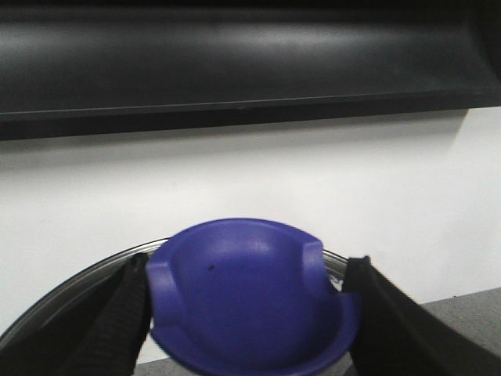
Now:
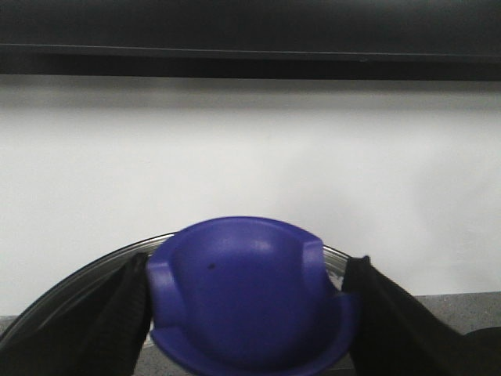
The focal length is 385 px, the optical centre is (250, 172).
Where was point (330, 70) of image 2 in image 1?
[213, 118]
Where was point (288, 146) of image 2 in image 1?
[193, 190]
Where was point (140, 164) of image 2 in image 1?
[38, 225]
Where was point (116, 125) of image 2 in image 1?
[6, 188]
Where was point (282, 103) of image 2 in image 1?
[180, 149]
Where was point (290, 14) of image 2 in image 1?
[168, 70]
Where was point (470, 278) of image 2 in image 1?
hidden
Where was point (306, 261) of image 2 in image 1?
moved
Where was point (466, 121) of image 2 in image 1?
[355, 151]
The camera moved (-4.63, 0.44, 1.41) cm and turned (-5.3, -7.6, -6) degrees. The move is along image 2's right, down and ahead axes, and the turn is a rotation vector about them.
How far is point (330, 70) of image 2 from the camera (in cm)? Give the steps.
In image 1: (213, 118)
Lens distortion: small
With the camera's turn undone = (213, 118) rotated by (5.3, 7.6, 6) degrees = (272, 80)
Parallax in x = 272 − 330 = -58 px
Pixels from centre = 272 − 250 = 22 px
Depth = (focal length × move right − pixels from centre × move ahead) ÷ parallax = (385 × (-4.63) − 22 × 1.41) ÷ (-58) = (-1782.55 − 31.02) ÷ (-58) = -1813.57 ÷ (-58) = 31.3 cm
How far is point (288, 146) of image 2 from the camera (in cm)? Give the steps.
In image 1: (193, 190)
Lens distortion: small
With the camera's turn undone = (193, 190) rotated by (5.3, 7.6, 6) degrees = (245, 151)
Parallax in x = 245 − 288 = -43 px
Pixels from centre = 245 − 250 = -5 px
Depth = (focal length × move right − pixels from centre × move ahead) ÷ parallax = (385 × (-4.63) − (-5) × 1.41) ÷ (-43) = (-1782.55 − (-7.05)) ÷ (-43) = -1775.5 ÷ (-43) = 41.3 cm
